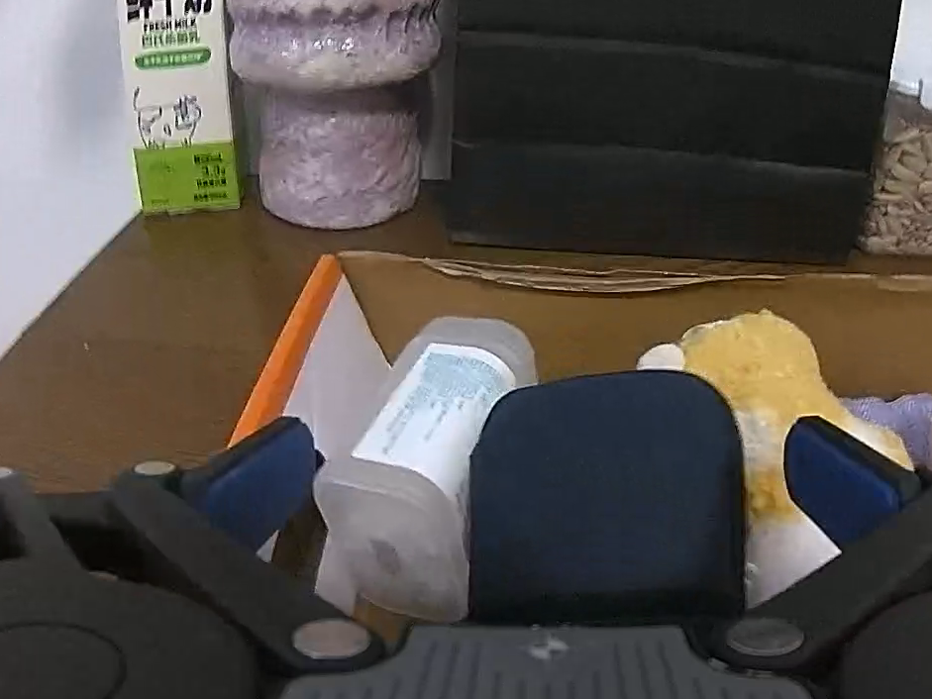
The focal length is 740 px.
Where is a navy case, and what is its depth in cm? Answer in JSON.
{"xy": [604, 494], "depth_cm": 17.8}
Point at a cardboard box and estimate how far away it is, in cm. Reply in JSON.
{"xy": [661, 287], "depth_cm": 28.6}
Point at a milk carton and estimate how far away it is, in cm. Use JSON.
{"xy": [176, 40], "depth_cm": 41.0}
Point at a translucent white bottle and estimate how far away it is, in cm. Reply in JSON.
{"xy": [424, 458], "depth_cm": 19.3}
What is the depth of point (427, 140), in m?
0.482
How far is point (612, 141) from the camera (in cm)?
42.4
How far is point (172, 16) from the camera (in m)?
0.402
